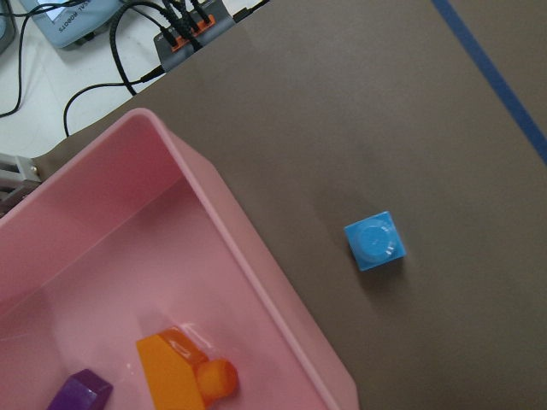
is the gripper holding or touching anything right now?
nothing that can be seen
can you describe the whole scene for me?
a pink bin with an orange object and a purple object inside sits on a brownish-grey surface. a small bright blue block lies on the surface outside the bin, and a blue stripe runs across one corner. black cables and some electronics are on a white area in the background.
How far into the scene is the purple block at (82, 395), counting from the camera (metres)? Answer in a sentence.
In camera coordinates, the purple block at (82, 395) has a depth of 0.316 m.
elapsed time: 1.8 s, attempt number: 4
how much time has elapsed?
1.8 s
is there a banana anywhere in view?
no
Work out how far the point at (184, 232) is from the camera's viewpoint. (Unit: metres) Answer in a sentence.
From the viewpoint of this photo, the point at (184, 232) is 0.335 m away.
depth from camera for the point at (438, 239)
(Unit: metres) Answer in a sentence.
The image puts the point at (438, 239) at a depth of 0.286 m.
